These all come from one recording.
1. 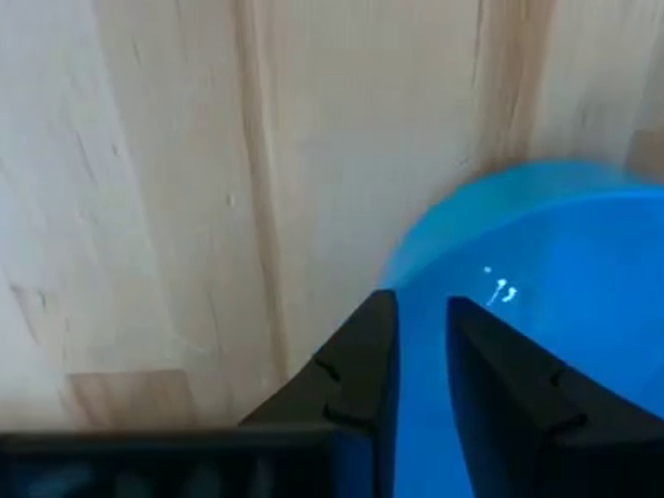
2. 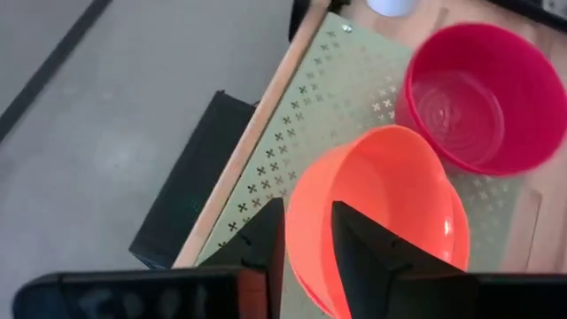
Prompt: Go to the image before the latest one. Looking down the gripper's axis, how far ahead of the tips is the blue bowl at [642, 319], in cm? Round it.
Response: 4

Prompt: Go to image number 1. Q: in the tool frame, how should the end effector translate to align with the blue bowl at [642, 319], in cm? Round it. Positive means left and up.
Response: -6, -2

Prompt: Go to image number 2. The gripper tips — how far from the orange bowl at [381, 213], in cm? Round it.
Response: 12

